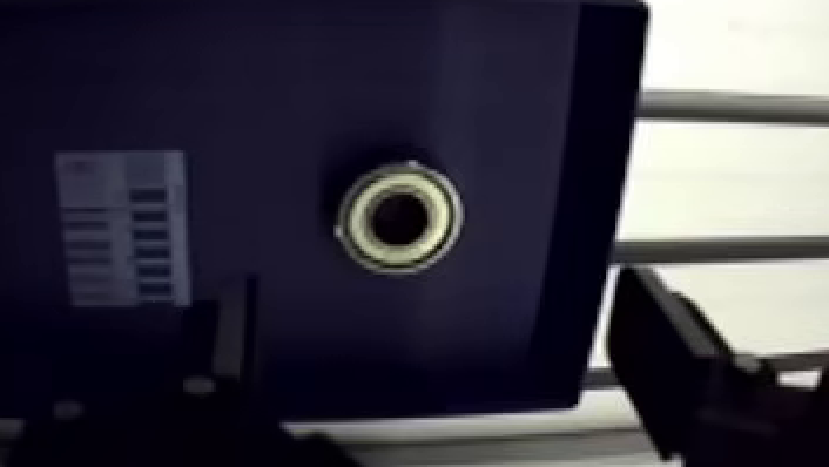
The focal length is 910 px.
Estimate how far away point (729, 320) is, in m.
0.284
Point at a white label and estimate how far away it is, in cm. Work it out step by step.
Location: (120, 186)
Endpoints: (61, 231), (186, 227)
Size in the image = √((186 − 61)² + (231 − 227)²) = 125 px
Physical size ≈ 3.6 cm
Depth = focal length × physical size / size in the image = 910 × 3.6 / 125 = 26.2 cm
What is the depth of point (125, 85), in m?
0.236
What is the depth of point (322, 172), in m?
0.248
